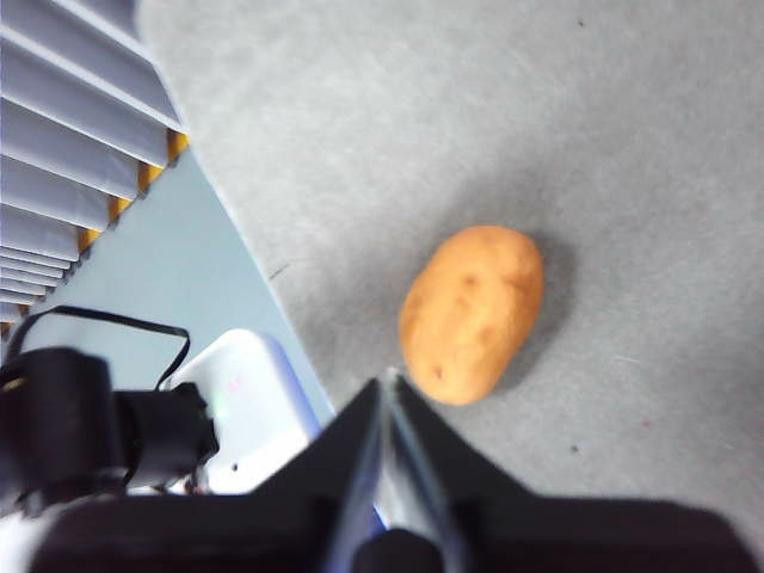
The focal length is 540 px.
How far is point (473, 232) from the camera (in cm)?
25.9
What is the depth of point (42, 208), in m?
1.440
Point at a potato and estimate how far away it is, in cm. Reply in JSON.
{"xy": [473, 303], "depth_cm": 24.3}
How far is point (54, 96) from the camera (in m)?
1.208
